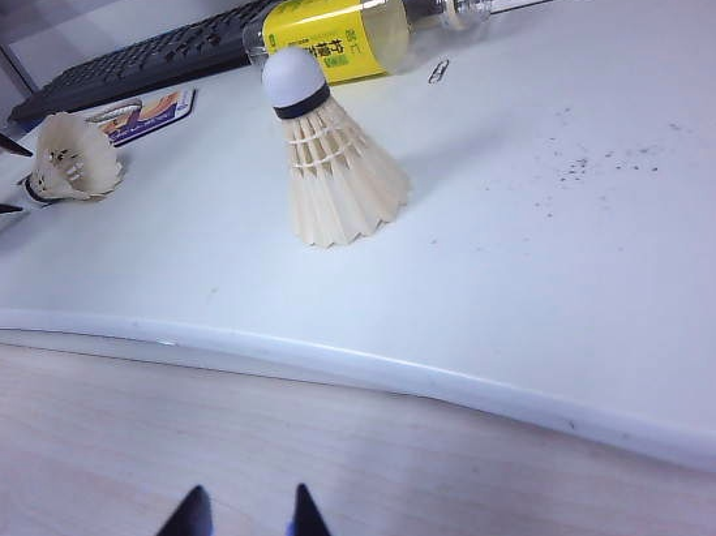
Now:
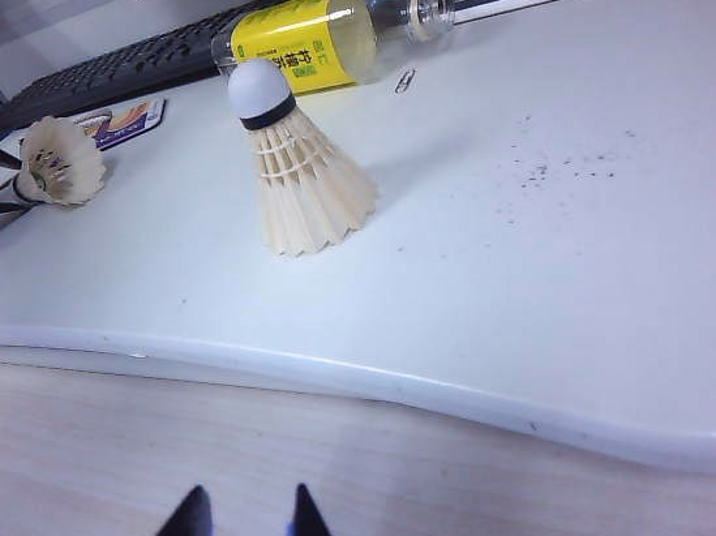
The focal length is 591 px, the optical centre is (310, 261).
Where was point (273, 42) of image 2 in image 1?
[305, 31]
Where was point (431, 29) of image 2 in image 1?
[466, 18]
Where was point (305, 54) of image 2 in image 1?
[337, 43]
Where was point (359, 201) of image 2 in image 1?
[391, 192]
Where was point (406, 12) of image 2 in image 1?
[441, 1]
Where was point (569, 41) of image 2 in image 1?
[610, 31]
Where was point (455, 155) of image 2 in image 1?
[491, 147]
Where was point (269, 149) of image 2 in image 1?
[302, 139]
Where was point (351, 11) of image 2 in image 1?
[385, 0]
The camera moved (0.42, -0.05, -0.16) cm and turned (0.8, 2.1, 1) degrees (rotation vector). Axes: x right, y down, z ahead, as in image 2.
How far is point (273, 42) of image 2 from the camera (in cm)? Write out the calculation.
In image 1: (305, 31)
Lens distortion: small
With the camera's turn undone = (305, 31) rotated by (-0.8, -2.1, -1) degrees = (279, 41)
Disparity in x = 279 − 273 = 6 px, too small to triangulate
Depth ≈ 40.8 cm
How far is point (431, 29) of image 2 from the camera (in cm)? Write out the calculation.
In image 1: (466, 18)
Lens distortion: small
With the camera's turn undone = (466, 18) rotated by (-0.8, -2.1, -1) degrees = (438, 27)
Disparity in x = 438 − 431 = 7 px, too small to triangulate
Depth ≈ 37.6 cm
